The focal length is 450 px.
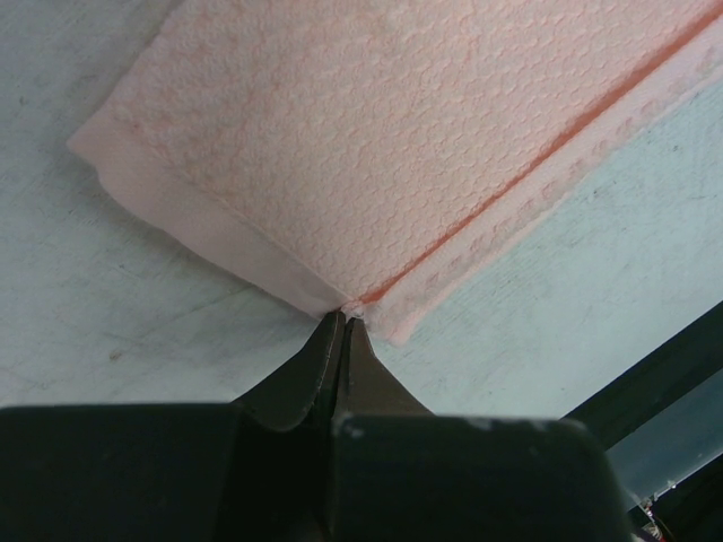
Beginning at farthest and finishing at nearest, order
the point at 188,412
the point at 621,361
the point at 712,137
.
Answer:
1. the point at 621,361
2. the point at 712,137
3. the point at 188,412

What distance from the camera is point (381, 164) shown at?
12.3cm

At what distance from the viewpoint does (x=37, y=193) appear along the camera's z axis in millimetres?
94

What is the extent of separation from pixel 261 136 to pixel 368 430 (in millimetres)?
88

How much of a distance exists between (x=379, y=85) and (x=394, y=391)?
73 millimetres

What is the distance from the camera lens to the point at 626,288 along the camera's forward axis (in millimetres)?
224

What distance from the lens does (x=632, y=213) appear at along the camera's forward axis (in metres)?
0.185

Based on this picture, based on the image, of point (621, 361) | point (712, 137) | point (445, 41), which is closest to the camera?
point (445, 41)

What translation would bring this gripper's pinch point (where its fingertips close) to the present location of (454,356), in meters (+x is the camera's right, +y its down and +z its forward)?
(0.048, 0.019, 0.049)

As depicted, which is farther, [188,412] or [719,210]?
[719,210]

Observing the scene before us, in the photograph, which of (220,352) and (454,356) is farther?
(454,356)

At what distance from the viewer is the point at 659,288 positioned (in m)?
0.239

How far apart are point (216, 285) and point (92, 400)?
0.055m

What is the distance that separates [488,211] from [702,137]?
3.86 inches

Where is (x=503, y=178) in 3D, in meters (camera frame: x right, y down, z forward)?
(0.047, -0.032, 0.145)

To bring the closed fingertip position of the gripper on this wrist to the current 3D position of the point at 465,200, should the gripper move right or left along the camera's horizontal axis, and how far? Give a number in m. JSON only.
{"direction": "right", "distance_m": 0.040}

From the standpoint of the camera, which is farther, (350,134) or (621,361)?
(621,361)

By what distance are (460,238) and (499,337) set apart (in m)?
0.073

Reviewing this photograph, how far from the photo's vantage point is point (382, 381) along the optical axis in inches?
3.56

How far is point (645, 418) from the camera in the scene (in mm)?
384

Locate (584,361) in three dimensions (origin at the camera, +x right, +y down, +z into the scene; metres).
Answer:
(0.133, 0.050, 0.259)

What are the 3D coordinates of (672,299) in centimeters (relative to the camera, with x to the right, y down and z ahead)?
(18.2, 1.4, 25.5)

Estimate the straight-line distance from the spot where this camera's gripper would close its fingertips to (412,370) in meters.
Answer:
0.057

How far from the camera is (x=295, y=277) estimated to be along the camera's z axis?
0.136 metres

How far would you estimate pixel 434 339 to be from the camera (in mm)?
184

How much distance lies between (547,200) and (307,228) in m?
0.089

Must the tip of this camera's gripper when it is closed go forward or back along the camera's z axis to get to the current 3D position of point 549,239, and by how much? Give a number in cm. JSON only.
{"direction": "forward", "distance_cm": 2.4}
